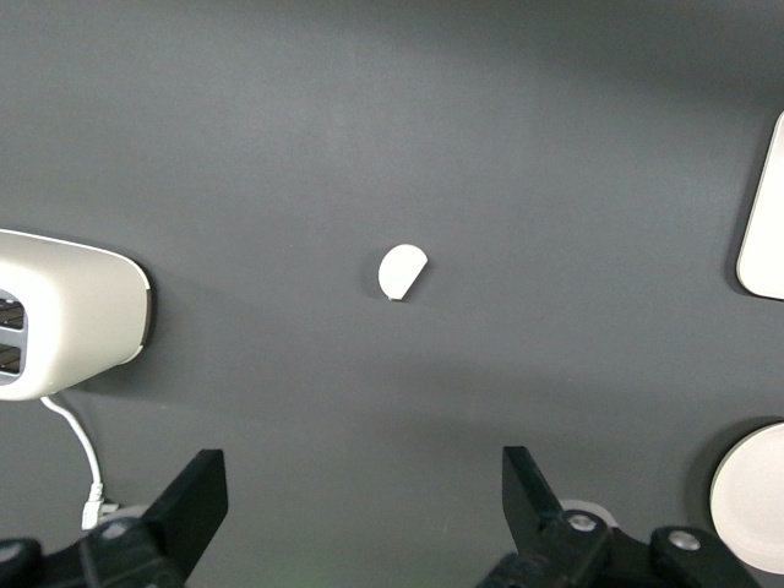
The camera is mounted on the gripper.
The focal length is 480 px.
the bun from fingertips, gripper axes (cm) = right 1.4, up 6.1 and forward 37.2
